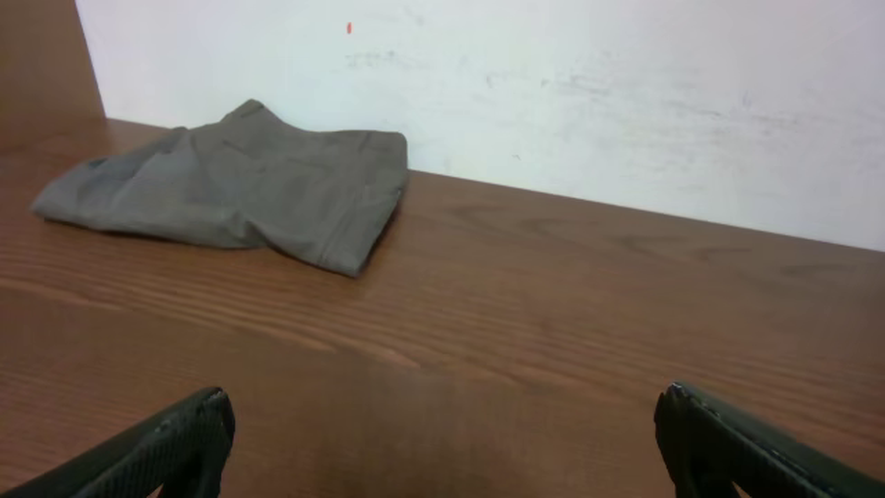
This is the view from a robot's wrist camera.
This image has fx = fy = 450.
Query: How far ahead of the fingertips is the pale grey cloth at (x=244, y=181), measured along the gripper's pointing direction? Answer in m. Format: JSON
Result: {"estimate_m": 0.377}
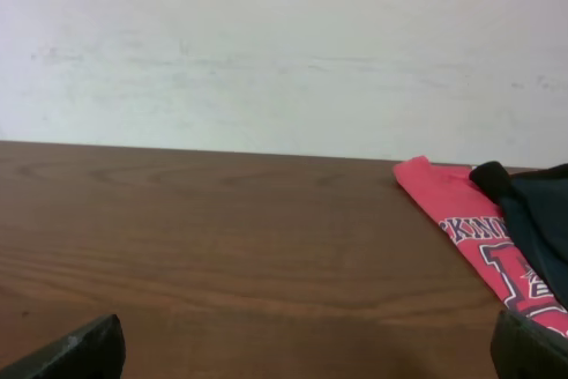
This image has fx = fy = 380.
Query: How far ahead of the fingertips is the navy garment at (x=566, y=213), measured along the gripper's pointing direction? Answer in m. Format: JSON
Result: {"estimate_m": 0.313}
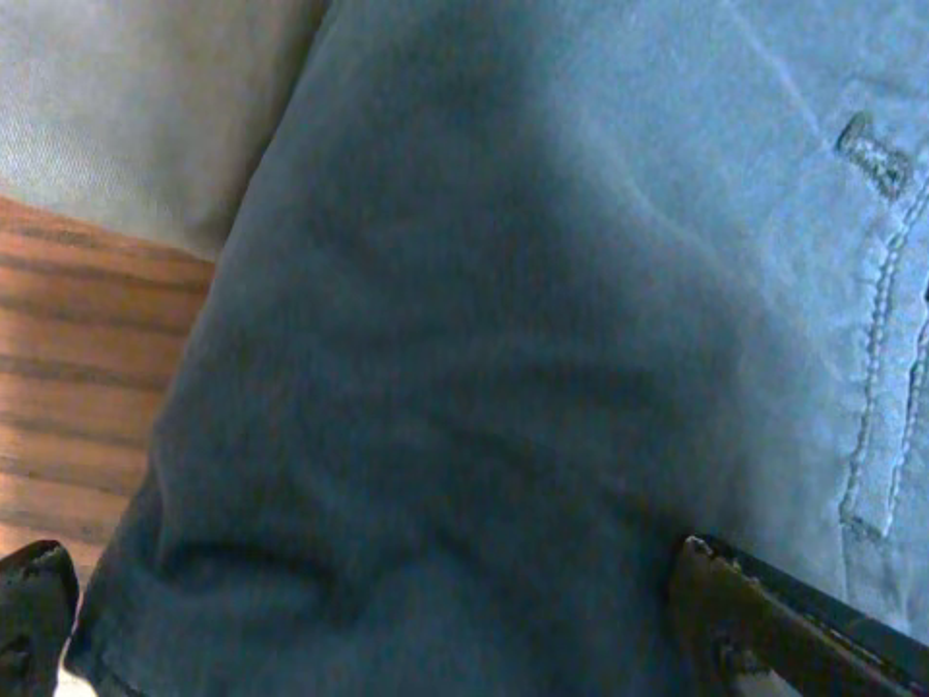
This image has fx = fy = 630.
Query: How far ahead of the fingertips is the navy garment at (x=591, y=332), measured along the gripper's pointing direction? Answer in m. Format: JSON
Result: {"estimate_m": 0.024}
